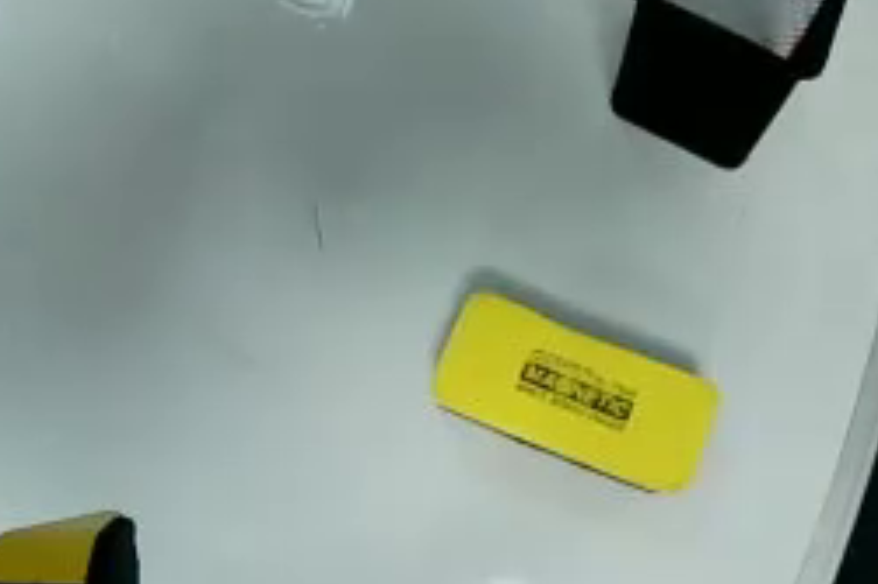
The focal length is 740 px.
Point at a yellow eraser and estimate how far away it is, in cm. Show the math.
Location: (547, 386)
Edge pixels: (449, 343), (702, 446)
Apparent span = √((702 − 449)² + (446 − 343)²) = 273 px
Physical span ≈ 10.7 cm
Distance from the camera = focal length × physical span / apparent span = 740 × 10.7 / 273 = 29.0 cm
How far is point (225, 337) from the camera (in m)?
0.305
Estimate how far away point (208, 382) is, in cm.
29.8
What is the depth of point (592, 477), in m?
0.295
